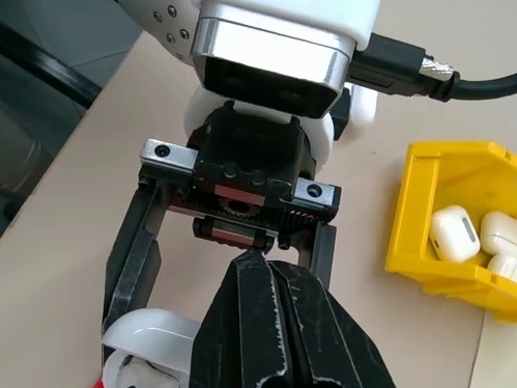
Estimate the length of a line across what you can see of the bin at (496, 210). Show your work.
Actual size: about 12.8 cm
Opposite edges: (478, 305), (508, 150)
Apparent size = sqrt((508 - 478)^2 + (305 - 150)^2) = 158 px
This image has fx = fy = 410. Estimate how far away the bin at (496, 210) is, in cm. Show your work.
Depth = focal length * actual size / apparent size = 410 * 12.8 / 158 = 33.2 cm
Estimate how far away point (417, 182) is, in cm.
33.3
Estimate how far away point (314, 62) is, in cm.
9.5
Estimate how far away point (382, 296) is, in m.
0.344
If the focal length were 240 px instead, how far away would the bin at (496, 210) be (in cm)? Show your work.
Depth = focal length * actual size / apparent size = 240 * 12.8 / 158 = 19.4 cm
